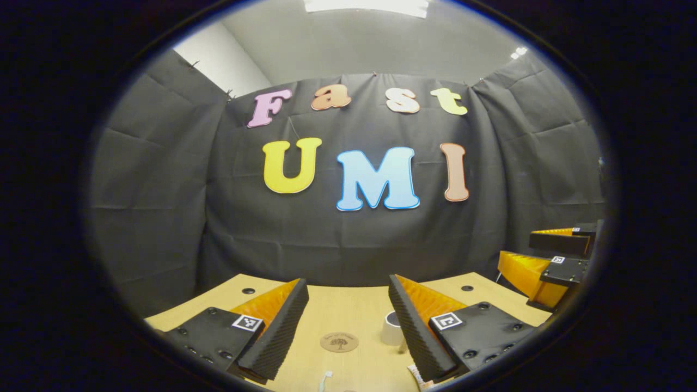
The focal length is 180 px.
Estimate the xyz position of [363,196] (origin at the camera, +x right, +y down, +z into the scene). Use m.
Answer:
(0.076, -0.025, 0.846)

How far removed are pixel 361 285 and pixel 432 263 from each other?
393 millimetres

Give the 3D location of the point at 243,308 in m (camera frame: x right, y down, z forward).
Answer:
(-0.069, 0.080, 0.077)

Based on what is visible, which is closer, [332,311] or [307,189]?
[332,311]

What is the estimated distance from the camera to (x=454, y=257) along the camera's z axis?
0.764 m

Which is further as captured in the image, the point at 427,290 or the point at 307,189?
the point at 307,189

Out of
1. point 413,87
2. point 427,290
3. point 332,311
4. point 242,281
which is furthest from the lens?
point 413,87

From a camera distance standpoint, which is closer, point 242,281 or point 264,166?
point 242,281

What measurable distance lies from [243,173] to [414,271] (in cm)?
114.5

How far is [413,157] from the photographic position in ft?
2.741

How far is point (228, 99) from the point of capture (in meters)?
0.929

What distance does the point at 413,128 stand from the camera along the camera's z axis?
85.0cm

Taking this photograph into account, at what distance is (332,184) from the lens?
868 mm

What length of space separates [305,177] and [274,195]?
0.211 m

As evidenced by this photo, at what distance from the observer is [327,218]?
85.5 cm

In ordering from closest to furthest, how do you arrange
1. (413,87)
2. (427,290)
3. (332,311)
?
(427,290), (332,311), (413,87)

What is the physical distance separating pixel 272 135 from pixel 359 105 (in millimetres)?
562

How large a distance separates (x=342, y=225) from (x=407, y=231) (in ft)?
1.050

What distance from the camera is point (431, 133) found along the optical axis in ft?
2.735

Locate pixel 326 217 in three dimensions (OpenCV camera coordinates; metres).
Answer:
(-0.107, 0.094, 0.856)

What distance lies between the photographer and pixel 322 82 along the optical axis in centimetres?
93.7

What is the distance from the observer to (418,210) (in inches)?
31.69

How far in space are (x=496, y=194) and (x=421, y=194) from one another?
510 mm
